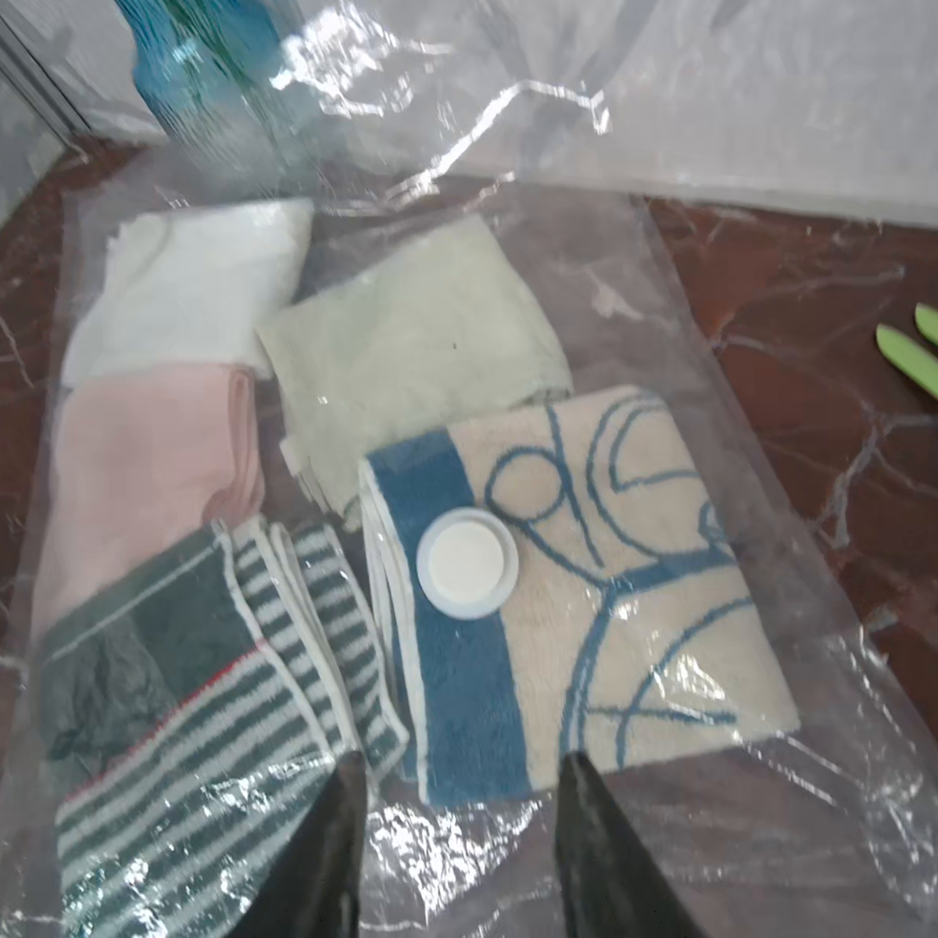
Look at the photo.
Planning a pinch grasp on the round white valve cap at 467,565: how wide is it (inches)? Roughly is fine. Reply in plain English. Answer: The true width of the round white valve cap at 467,565 is 2 inches.
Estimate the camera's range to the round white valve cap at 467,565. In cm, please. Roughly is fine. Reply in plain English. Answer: The distance from the camera to the round white valve cap at 467,565 is 29 centimeters.
